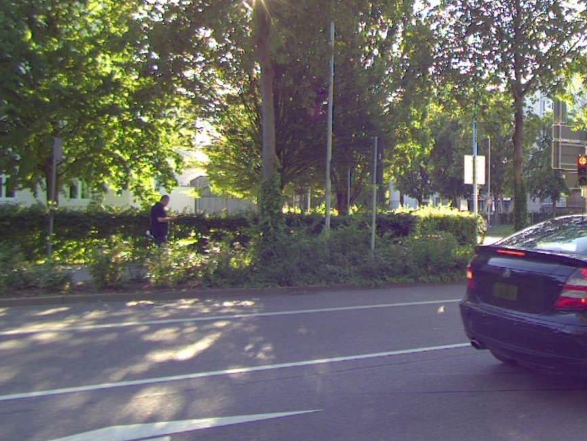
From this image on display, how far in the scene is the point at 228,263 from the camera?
1327cm

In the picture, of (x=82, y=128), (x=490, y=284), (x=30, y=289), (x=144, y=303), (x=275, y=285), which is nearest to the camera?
(x=490, y=284)

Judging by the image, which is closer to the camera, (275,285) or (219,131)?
(275,285)

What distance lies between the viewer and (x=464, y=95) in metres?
17.4

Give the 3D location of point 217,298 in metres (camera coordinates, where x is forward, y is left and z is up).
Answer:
(11.30, 1.21, -1.23)

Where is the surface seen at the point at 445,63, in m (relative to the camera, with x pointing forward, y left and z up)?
(16.09, -3.78, 3.73)

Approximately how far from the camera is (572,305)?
4.44 m

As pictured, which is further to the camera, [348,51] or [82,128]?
[348,51]

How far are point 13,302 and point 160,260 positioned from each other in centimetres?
250

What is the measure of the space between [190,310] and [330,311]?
205 centimetres

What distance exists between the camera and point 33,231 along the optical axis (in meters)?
17.6

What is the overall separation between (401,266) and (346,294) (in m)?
3.46

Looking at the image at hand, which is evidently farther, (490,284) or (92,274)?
(92,274)

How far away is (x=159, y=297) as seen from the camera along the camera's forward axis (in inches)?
454

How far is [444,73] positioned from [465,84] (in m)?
0.71

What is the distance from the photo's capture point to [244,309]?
9645 mm

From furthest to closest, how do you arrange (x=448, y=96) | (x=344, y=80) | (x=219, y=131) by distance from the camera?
(x=344, y=80) → (x=219, y=131) → (x=448, y=96)

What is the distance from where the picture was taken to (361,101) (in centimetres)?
2251

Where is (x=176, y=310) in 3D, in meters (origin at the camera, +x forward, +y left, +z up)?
(9.79, 1.60, -1.21)

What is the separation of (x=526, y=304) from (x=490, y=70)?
14523 mm

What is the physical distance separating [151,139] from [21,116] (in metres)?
3.96

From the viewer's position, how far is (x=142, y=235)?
18412mm

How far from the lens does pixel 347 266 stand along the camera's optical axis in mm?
14146
